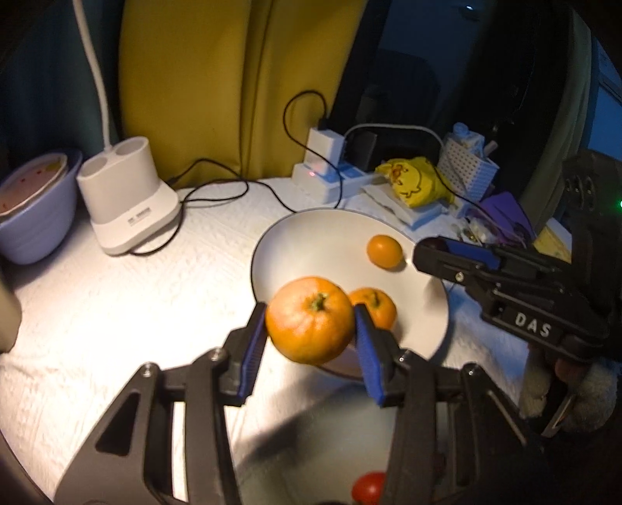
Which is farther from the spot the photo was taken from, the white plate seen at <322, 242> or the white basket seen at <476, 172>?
the white basket
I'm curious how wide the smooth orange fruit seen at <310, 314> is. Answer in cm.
3.9cm
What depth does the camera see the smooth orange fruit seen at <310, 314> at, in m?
0.095m
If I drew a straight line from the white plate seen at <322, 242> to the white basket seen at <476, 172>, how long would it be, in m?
0.338m
